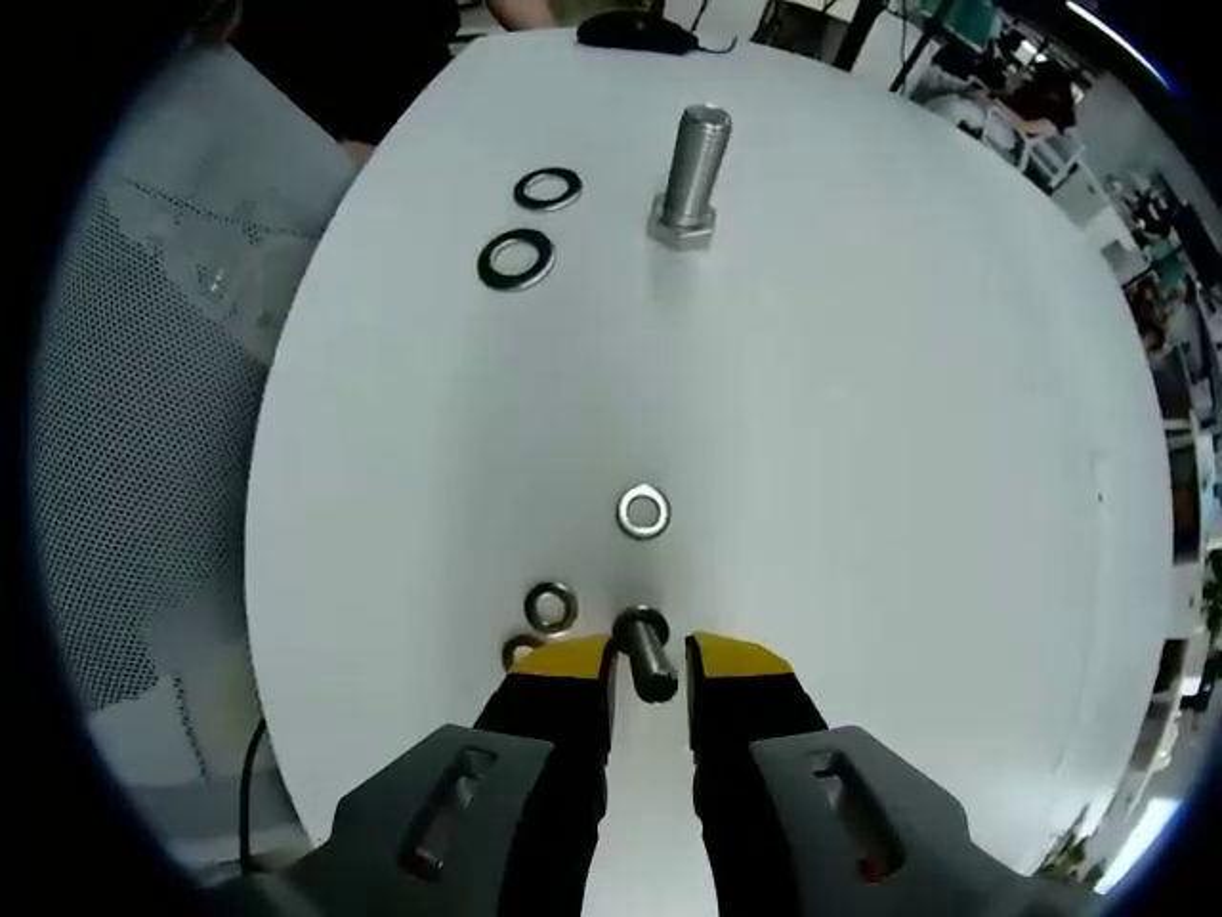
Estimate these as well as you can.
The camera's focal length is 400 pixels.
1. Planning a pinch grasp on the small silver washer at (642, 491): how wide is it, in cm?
About 1.9 centimeters.
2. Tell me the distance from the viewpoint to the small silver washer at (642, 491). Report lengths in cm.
About 14.5 centimeters.
